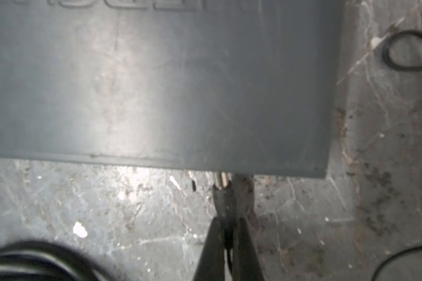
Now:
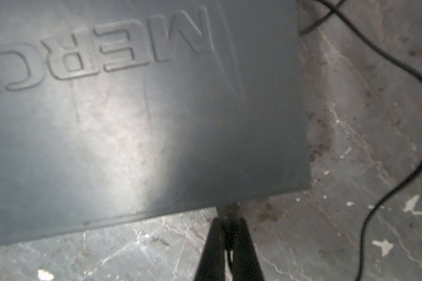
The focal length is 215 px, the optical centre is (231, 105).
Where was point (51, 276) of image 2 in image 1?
[85, 233]
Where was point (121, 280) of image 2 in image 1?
[148, 268]
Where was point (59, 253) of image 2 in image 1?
[104, 215]
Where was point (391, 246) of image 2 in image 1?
out of view
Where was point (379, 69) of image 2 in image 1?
out of view
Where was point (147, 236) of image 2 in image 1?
[195, 237]
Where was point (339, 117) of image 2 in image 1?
[421, 207]
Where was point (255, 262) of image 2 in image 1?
on the gripper
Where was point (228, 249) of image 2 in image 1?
on the gripper
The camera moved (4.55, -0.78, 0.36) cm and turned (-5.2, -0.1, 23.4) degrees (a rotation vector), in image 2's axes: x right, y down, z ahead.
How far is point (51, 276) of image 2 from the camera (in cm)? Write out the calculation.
Match in image 1: (85, 233)
Lens distortion: small, but non-square pixels can throw off triangulation
Depth by eye ≈ 10.6 cm
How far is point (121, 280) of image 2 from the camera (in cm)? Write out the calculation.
Match in image 1: (148, 268)
Lens distortion: small, but non-square pixels can throw off triangulation
Depth by eye ≈ 10.7 cm
